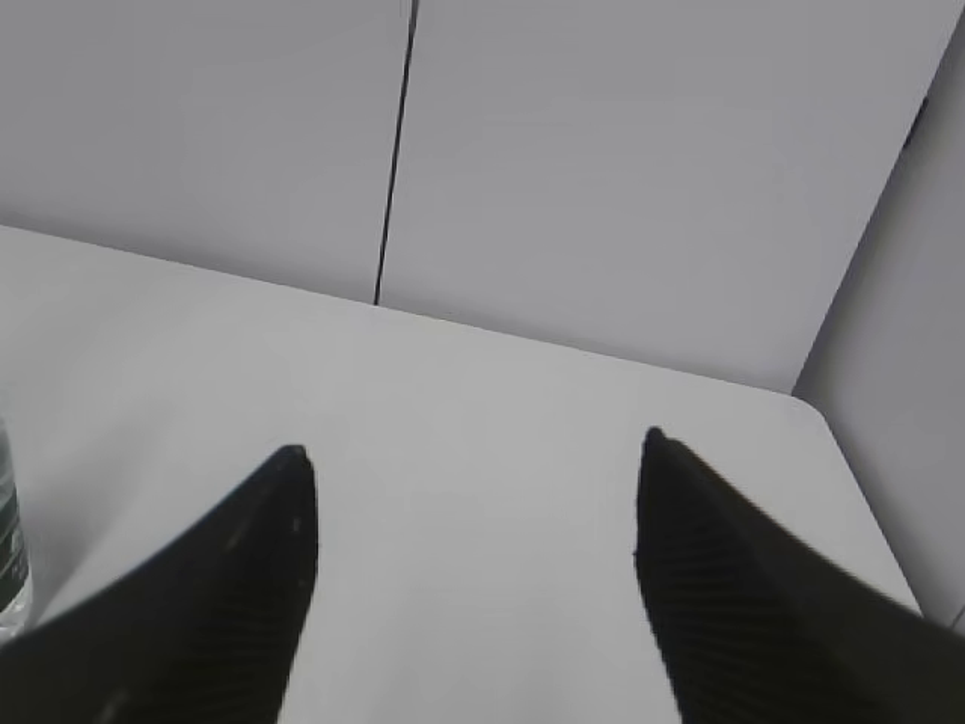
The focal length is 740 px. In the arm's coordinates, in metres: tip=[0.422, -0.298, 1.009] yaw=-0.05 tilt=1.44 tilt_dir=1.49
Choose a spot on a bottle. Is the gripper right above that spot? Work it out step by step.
Bottle: at (11, 542)
Where the gripper would land: below the picture
Gap right in the picture ≈ -0.155 m
Gap up in the picture ≈ 0.133 m
Picture right, in the arm's axes = (cos(yaw), sin(yaw)) = (cos(-0.05), sin(-0.05)) = (0.999, -0.050)
Picture up, in the arm's axes = (-sin(yaw), cos(yaw)) = (0.050, 0.999)
Move = gap right · picture right + gap up · picture up = -0.155 · (0.999, -0.050) + 0.133 · (0.050, 0.999) = (-0.148, 0.141) m
New position = tip + move = (0.422, -0.298) + (-0.148, 0.141) = (0.274, -0.157) m
Distance to move = √((-0.148)² + 0.141²) = 0.204 m
Lined up (within 0.02 m)? 0.204 ≥ 0.02, so no
